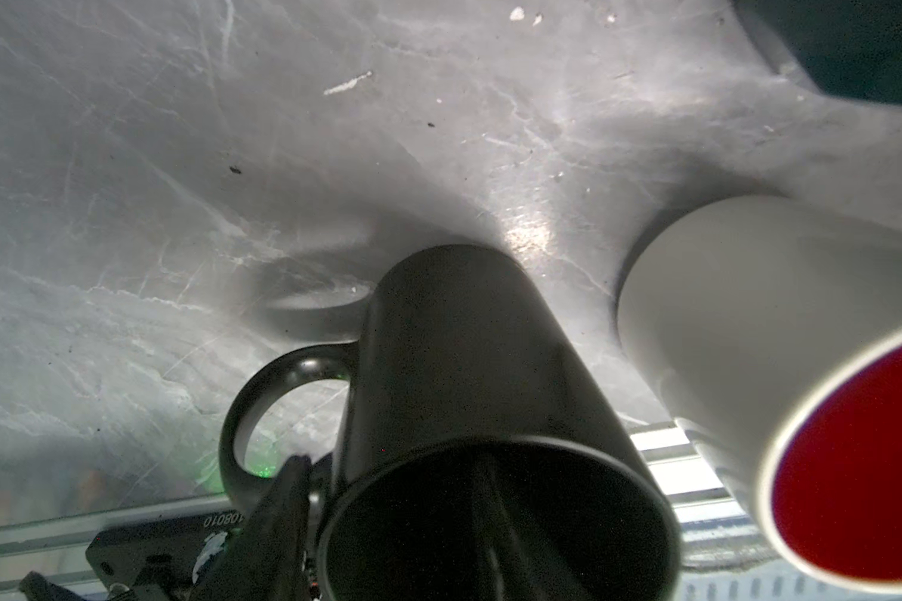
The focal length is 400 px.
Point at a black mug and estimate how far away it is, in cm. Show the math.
Location: (476, 402)
Edges: (317, 566), (598, 390)
Size in the image = √((598 − 317)² + (566 − 390)²) = 332 px
Real size ≈ 7.5 cm
Distance = focal length × real size / size in the image = 400 × 7.5 / 332 = 9.0 cm
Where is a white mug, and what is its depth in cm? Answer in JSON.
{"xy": [802, 325], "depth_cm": 9.6}
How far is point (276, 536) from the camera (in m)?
0.075
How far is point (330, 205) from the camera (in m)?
0.161
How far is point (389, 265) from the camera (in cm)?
16.9
